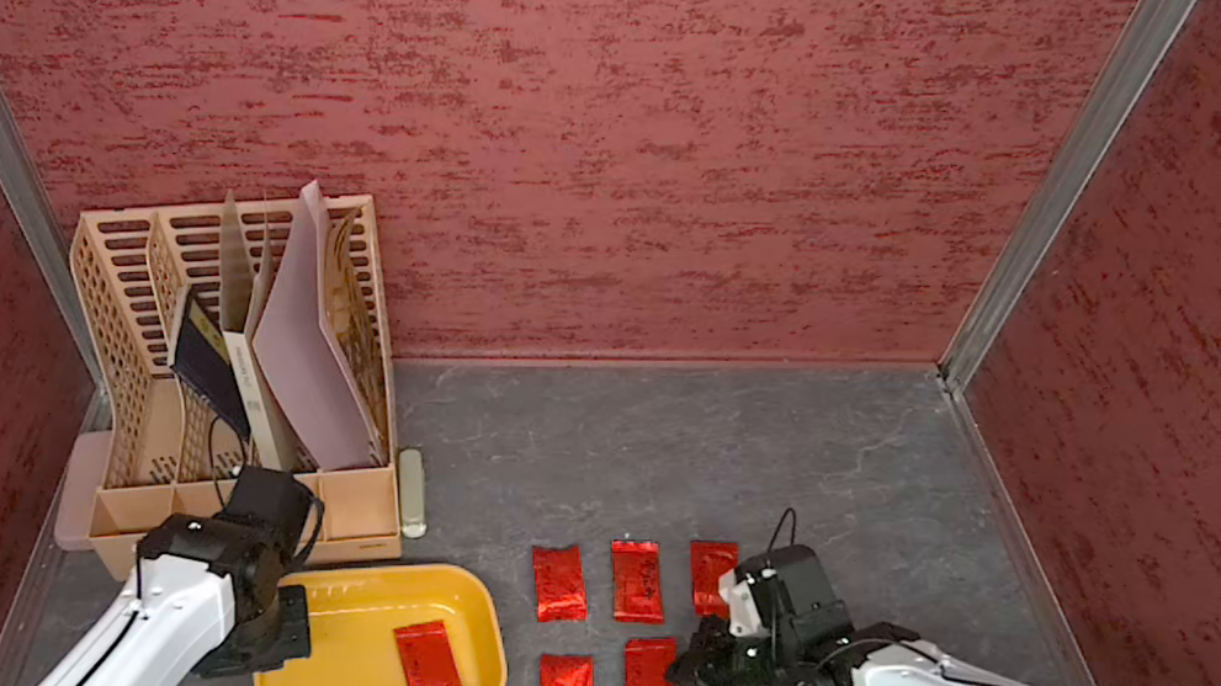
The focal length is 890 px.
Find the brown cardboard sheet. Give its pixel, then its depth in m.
(234, 253), 1.013 m
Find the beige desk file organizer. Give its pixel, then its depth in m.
(233, 343), 0.841 m
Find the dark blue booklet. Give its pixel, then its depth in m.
(198, 361), 0.999 m
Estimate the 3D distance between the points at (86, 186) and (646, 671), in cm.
84.8
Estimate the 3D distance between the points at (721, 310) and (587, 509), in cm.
34.7
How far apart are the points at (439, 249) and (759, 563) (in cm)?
58.6
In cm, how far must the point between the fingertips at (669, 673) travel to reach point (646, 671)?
2.5
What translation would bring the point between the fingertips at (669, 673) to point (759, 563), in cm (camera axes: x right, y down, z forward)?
4.4, -13.4, -16.2
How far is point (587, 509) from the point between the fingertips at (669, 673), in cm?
24.1
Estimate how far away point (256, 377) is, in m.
0.876
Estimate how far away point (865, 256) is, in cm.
113.7
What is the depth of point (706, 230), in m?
1.103
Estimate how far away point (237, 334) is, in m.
0.834
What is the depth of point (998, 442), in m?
1.195
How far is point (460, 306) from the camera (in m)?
1.187
